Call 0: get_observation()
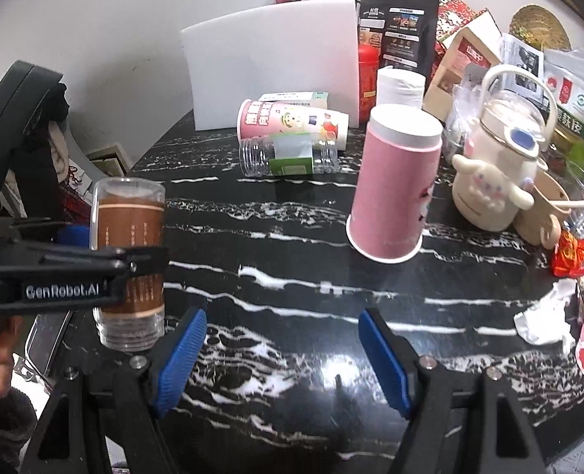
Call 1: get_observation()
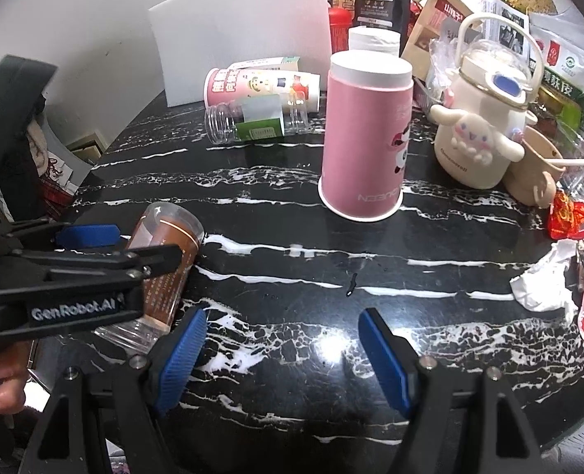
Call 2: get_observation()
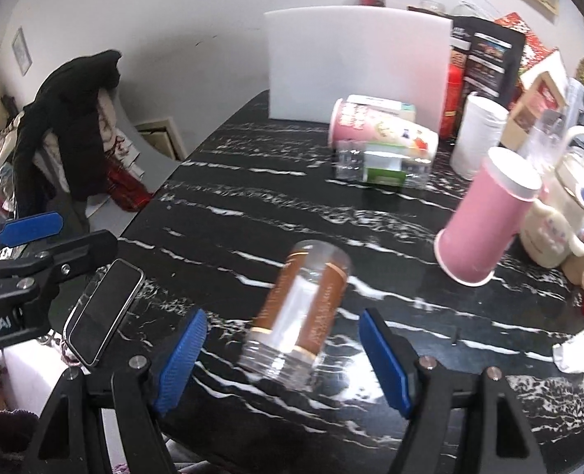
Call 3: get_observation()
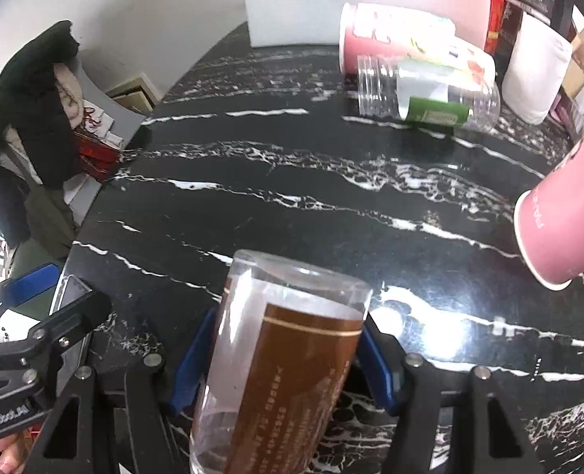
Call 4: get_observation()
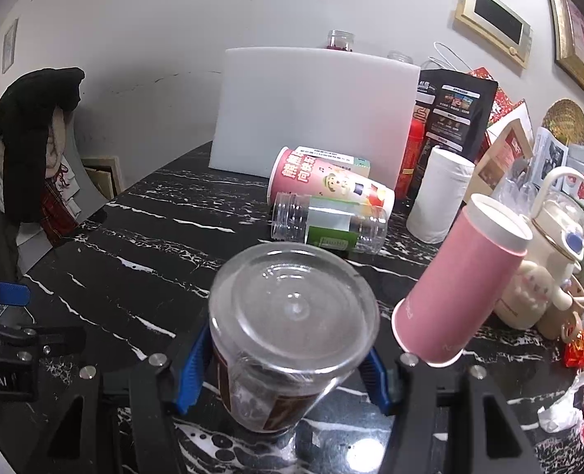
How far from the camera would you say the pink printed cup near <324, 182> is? Approximately 317 millimetres.
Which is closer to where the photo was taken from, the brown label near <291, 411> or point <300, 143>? The brown label near <291, 411>.
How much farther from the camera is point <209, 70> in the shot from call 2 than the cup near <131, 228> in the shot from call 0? 524 millimetres.
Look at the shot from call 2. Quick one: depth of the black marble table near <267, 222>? Approximately 322 millimetres.
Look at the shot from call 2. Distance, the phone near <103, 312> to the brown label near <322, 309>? Approximately 276 millimetres.
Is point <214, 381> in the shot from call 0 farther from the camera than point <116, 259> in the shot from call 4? No.
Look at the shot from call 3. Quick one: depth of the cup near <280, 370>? Approximately 75 millimetres.
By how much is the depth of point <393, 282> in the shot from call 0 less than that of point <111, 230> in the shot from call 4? 52 millimetres.
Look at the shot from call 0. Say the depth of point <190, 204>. Approximately 342 millimetres.
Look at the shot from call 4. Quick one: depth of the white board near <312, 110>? Approximately 385 millimetres.
